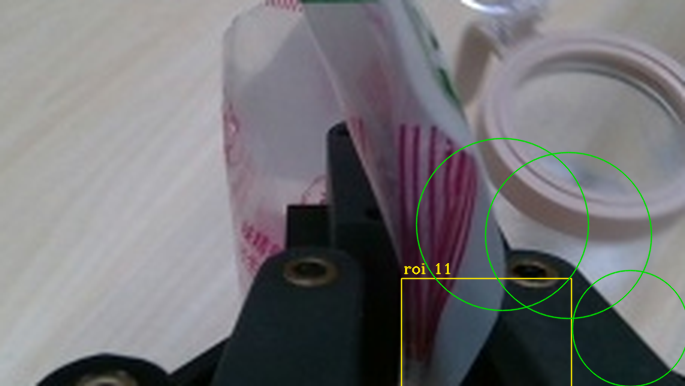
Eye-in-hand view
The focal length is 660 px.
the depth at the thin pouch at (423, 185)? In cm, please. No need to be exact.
roughly 7 centimetres
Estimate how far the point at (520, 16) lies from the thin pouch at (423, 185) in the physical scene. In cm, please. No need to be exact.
roughly 18 centimetres
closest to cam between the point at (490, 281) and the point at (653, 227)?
the point at (490, 281)
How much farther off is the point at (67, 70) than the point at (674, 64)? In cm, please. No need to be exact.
roughly 13 centimetres
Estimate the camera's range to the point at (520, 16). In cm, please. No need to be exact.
roughly 24 centimetres
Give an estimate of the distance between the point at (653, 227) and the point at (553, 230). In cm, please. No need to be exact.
roughly 3 centimetres
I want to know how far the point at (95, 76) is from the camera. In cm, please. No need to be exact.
roughly 36 centimetres
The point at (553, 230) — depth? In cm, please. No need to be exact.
roughly 22 centimetres
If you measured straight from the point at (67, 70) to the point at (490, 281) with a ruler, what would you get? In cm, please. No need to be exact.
roughly 35 centimetres
